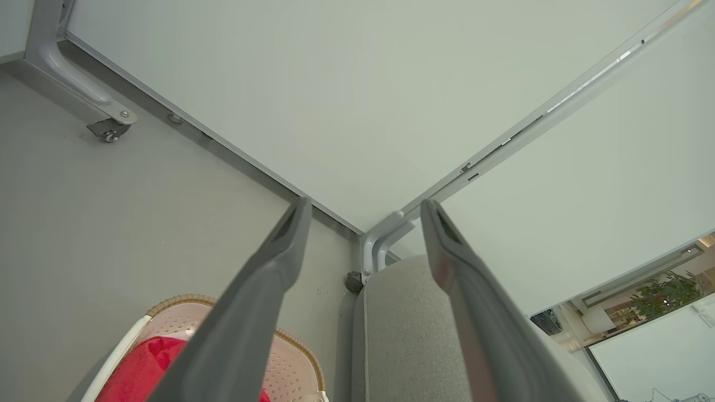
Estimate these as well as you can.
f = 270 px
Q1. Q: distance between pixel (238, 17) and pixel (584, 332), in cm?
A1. 533.5 centimetres or so.

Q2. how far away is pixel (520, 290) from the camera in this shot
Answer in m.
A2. It's about 1.207 metres away.

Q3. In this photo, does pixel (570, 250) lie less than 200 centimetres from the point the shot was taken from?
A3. Yes

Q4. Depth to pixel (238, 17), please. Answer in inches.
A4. Roughly 21.9 inches.

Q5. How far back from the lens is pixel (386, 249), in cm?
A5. 97.5 centimetres from the camera.

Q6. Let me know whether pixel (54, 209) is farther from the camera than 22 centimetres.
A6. Yes

